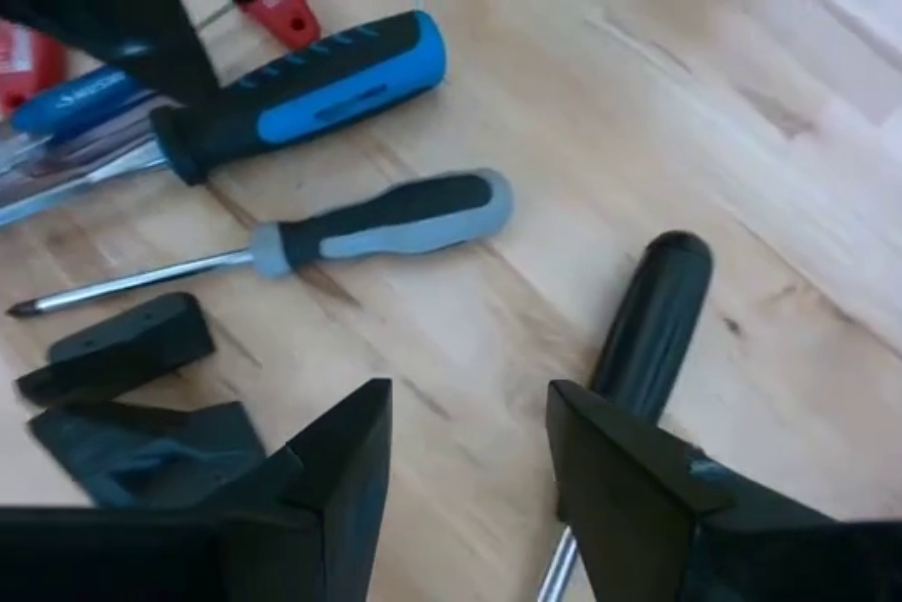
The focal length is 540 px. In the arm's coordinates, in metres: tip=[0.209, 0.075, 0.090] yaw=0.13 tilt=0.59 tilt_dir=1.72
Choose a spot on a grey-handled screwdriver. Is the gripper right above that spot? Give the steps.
Grey-handled screwdriver: pixel (369, 218)
Where the gripper would land: (452, 412)
Gap right in the image ≈ -0.031 m
Gap up in the image ≈ 0.072 m
Image right, in the arm's axes = (cos(yaw), sin(yaw)) = (cos(0.13), sin(0.13)) = (0.992, 0.130)
Image up, in the arm's axes = (-sin(yaw), cos(yaw)) = (-0.130, 0.992)
Move = gap right × image right + gap up × image up = -0.031 × (0.992, 0.130) + 0.072 × (-0.130, 0.992) = (-0.040, 0.067) m
New position = tip + move = (0.209, 0.075) + (-0.040, 0.067) = (0.169, 0.142) m
Length of the move = √((-0.040)² + 0.067²) = 0.078 m
Lined up (within 0.02 m)? 0.078 ≥ 0.02, so no
